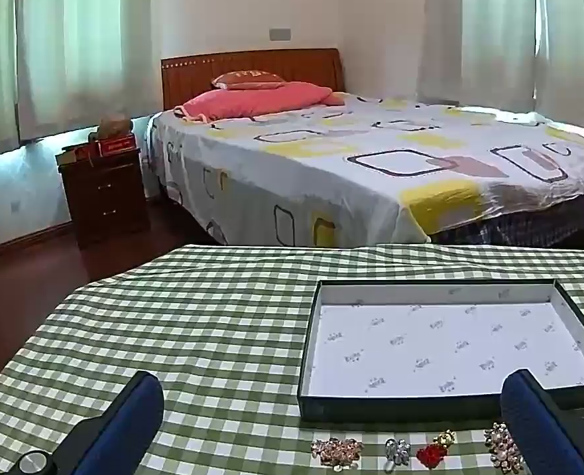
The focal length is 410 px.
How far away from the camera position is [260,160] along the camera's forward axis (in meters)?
1.153

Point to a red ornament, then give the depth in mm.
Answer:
(434, 452), 295 mm

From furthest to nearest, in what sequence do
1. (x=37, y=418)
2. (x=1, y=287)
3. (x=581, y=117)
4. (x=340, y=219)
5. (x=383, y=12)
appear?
1. (x=383, y=12)
2. (x=1, y=287)
3. (x=581, y=117)
4. (x=340, y=219)
5. (x=37, y=418)

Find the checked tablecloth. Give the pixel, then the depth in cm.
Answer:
[213, 337], 48.8 cm

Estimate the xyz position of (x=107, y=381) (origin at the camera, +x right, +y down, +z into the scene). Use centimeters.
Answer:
(-21.8, 16.1, 41.8)

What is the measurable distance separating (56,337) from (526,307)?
2.141 ft

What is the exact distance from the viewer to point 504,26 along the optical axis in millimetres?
1644

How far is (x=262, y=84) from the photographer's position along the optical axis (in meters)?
2.302

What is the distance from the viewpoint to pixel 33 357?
45.9 centimetres

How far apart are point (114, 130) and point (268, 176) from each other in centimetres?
140.5

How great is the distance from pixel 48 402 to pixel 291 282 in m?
0.376

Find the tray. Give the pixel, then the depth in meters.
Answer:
(455, 339), 0.439 meters

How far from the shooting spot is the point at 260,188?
1152mm

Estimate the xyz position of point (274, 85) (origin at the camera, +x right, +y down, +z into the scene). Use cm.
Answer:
(-11.5, -90.6, 232.5)

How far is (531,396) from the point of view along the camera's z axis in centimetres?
8.6

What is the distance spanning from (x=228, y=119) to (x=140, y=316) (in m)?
1.727

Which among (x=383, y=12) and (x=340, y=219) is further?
(x=383, y=12)

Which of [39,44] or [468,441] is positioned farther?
[39,44]

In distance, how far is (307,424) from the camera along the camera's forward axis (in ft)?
1.158

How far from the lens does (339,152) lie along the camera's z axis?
105.6 centimetres

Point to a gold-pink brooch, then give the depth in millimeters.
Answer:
[337, 452], 315 millimeters

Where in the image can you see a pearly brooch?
(505, 446)
